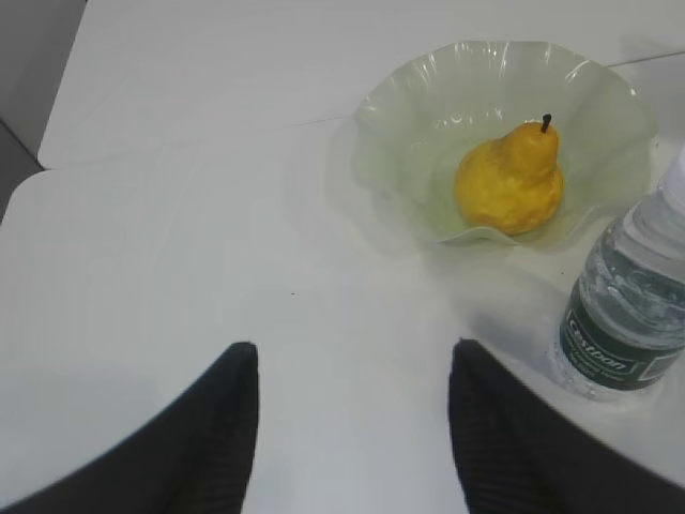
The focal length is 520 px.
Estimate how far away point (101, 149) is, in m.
0.522
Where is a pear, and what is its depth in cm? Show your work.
Location: (512, 180)
Edge pixels: (493, 140), (537, 228)
Size in pixels = sqrt((537 - 493)^2 + (228 - 140)^2) = 98 px
Physical size ≈ 6.9 cm
Distance from the camera = focal length * physical size / size in pixels = 520 * 6.9 / 98 = 36.6 cm
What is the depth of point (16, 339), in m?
0.401
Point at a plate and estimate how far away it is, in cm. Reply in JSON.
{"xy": [599, 96], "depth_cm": 41.5}
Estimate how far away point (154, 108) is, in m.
0.551
